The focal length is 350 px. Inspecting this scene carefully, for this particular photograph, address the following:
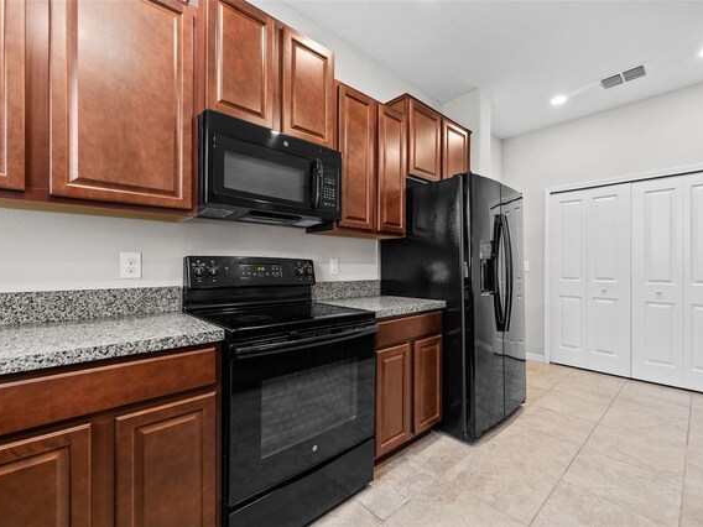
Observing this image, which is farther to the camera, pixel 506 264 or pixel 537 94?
pixel 537 94

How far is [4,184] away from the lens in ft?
3.80

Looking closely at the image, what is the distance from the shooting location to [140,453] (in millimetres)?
1148

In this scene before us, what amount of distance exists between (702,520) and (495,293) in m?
1.45

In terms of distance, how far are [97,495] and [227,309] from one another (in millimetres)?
893

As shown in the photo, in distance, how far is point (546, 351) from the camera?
4.08m

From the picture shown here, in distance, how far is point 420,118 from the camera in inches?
105

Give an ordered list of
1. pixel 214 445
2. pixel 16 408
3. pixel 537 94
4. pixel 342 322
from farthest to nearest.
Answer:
1. pixel 537 94
2. pixel 342 322
3. pixel 214 445
4. pixel 16 408

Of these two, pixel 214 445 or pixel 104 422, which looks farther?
pixel 214 445

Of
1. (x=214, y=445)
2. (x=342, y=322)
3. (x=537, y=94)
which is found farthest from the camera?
(x=537, y=94)

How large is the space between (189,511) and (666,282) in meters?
4.23

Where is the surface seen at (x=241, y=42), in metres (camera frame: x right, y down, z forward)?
(-0.52, -1.05, 1.66)

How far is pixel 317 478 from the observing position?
5.20 ft

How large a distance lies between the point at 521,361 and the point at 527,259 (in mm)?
1880

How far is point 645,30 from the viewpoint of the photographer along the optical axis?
2455mm

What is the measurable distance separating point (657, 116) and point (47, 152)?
477cm

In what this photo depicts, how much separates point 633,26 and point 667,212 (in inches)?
71.2

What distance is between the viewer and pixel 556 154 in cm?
407

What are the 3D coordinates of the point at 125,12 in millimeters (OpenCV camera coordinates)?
(-885, -985, 1387)

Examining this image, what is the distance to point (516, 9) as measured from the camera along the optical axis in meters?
2.29

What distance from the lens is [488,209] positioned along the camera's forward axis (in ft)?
7.83

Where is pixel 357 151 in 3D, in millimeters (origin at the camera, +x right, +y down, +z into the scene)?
(40, -727, 2244)

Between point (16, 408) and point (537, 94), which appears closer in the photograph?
point (16, 408)
